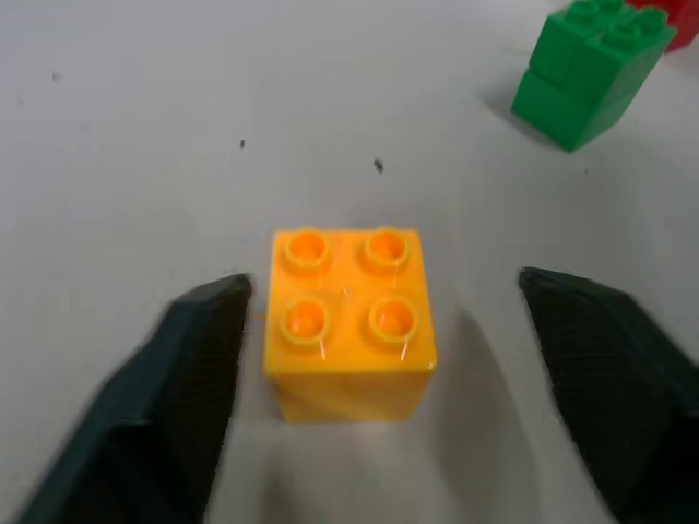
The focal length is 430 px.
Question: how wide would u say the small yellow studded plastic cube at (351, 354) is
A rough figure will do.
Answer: 0.03 m

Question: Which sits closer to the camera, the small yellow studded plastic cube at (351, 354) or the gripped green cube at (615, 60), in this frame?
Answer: The small yellow studded plastic cube

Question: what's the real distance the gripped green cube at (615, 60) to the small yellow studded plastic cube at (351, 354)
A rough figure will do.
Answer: 0.13 m

